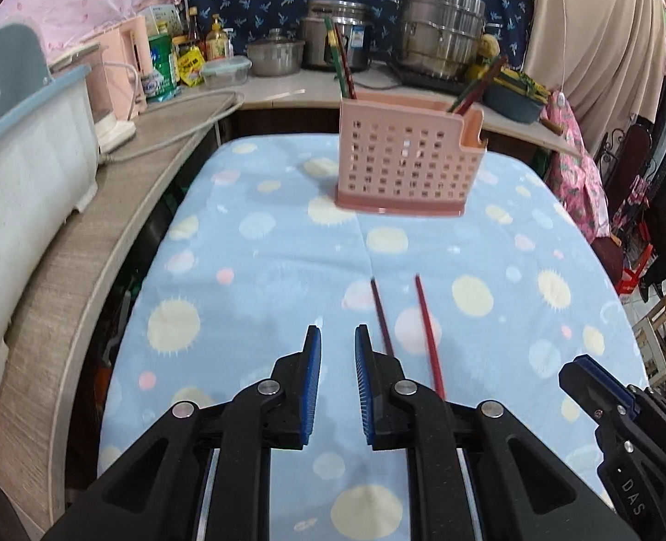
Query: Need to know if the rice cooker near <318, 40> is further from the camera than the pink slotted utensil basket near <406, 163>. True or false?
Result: True
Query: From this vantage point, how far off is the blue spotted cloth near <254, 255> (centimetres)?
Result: 30.9 centimetres
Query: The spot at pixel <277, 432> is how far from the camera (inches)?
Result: 2.6 inches
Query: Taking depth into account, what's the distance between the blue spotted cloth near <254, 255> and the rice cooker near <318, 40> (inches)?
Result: 30.7 inches
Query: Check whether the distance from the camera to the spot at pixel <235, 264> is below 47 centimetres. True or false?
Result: True
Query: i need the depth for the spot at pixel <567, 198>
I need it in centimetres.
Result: 74.6 centimetres
